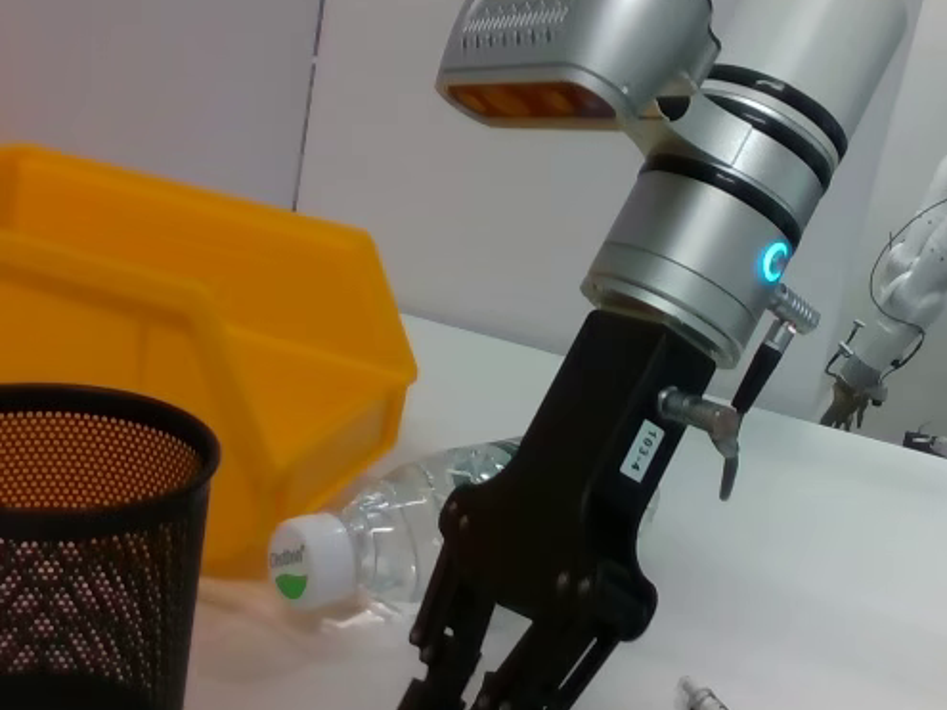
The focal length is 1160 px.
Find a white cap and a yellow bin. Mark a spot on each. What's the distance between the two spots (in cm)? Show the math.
White cap: pixel (312, 561), depth ≈ 40.8 cm
Yellow bin: pixel (312, 328), depth ≈ 54.3 cm
Offset in the image plane ≈ 8.6 cm
Depth offset = 54.3 - 40.8 = 13.5 cm
Total distance = sqrt(offset in the image plane^2 + depth offset^2) = sqrt(8.6^2 + 13.5^2) = 16.0 cm
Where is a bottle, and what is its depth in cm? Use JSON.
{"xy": [375, 548], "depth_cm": 42.6}
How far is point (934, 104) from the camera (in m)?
2.615
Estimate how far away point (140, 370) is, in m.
0.426
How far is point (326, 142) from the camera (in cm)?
84.4
